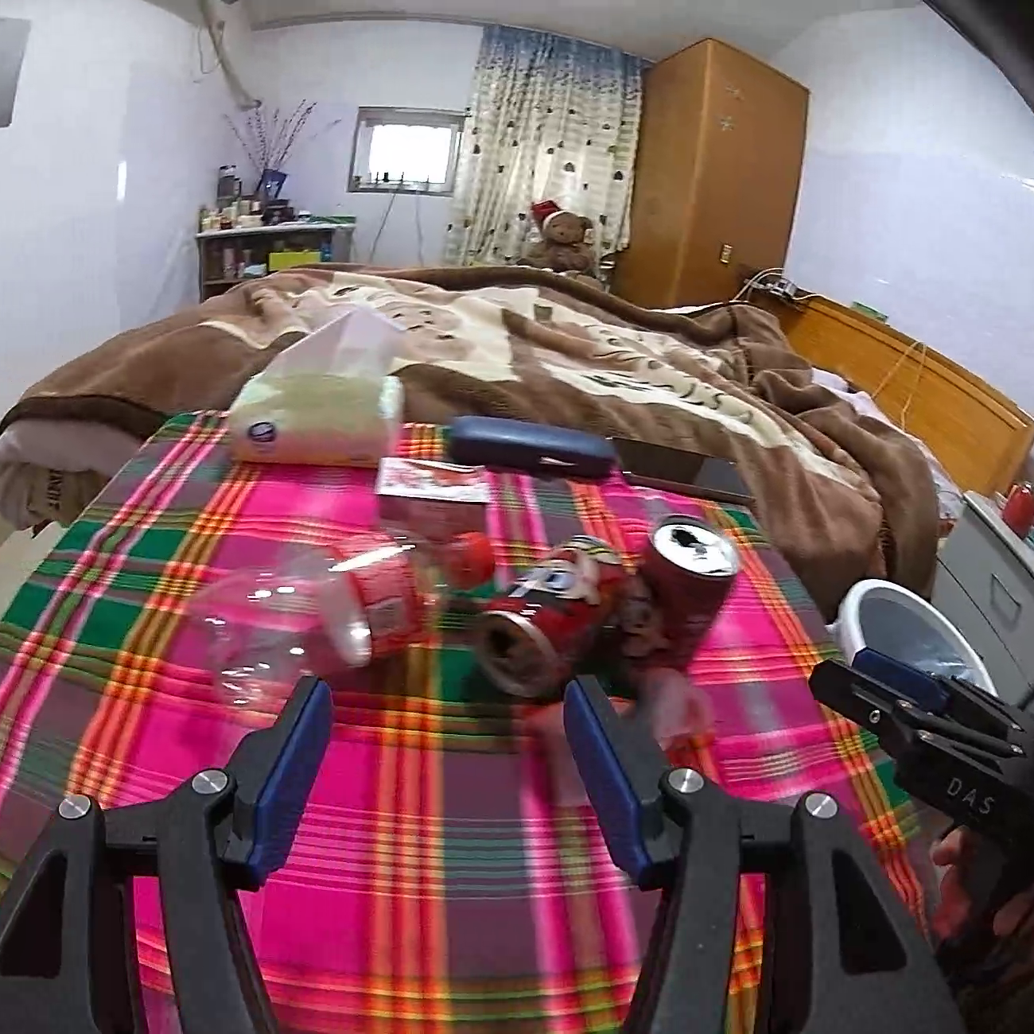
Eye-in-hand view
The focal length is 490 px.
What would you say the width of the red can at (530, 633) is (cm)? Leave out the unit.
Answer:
4.7
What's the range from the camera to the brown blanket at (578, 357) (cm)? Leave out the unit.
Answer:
95.3
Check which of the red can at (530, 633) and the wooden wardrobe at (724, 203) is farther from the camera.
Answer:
wooden wardrobe
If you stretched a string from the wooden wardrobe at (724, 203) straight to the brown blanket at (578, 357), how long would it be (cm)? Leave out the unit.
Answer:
143.4
